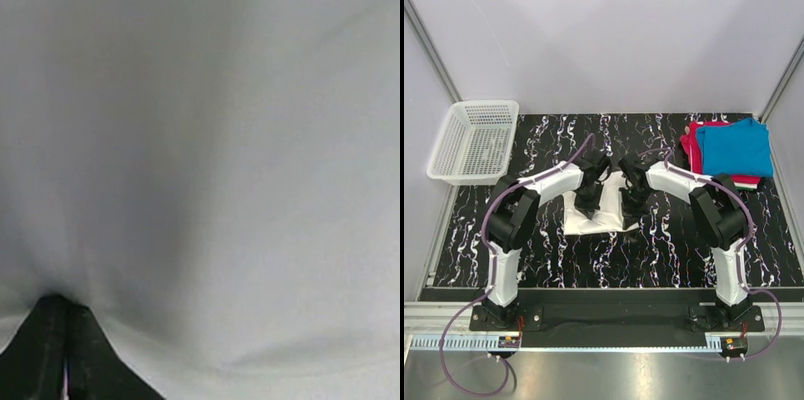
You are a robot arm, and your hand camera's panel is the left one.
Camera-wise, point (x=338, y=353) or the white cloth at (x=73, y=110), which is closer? The white cloth at (x=73, y=110)
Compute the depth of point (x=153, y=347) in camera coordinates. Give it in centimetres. 16 centimetres
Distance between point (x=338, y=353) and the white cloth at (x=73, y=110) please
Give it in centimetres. 10 centimetres
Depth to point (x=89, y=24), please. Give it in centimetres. 11 centimetres
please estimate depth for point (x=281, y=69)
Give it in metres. 0.12 metres
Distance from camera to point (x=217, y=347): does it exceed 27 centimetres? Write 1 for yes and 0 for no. 0
